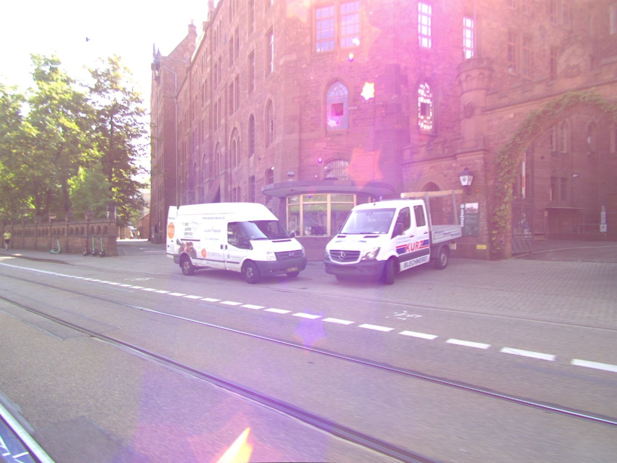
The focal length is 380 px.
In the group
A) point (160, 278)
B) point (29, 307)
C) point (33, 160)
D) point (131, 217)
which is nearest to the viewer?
point (29, 307)

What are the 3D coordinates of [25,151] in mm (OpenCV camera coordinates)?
(-25577, -6977, 33812)

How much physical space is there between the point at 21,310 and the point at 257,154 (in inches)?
656

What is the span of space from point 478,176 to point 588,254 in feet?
16.7

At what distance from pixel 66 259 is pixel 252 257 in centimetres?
1716

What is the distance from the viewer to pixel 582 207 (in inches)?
978

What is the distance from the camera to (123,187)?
39.8m

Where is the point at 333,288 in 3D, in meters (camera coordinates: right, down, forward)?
(0.69, 1.55, 10.73)

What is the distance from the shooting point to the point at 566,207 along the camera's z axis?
23777 mm

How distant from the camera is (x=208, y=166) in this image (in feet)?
111

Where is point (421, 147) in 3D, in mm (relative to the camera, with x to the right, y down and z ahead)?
(4914, -3569, 16918)

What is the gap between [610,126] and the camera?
25.3m

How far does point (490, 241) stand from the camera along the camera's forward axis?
14583 millimetres

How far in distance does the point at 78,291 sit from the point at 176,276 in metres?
4.34

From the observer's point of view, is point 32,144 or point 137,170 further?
point 137,170

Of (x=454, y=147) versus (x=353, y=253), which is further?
(x=454, y=147)

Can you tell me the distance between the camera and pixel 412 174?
1722 centimetres

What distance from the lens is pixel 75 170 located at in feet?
112

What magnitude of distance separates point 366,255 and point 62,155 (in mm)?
39299

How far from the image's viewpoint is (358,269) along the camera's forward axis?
10.5m

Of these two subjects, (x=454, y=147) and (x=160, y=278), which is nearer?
(x=160, y=278)

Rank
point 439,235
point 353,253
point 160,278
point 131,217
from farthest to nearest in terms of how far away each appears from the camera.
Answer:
1. point 131,217
2. point 160,278
3. point 439,235
4. point 353,253

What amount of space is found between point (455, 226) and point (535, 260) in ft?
9.70
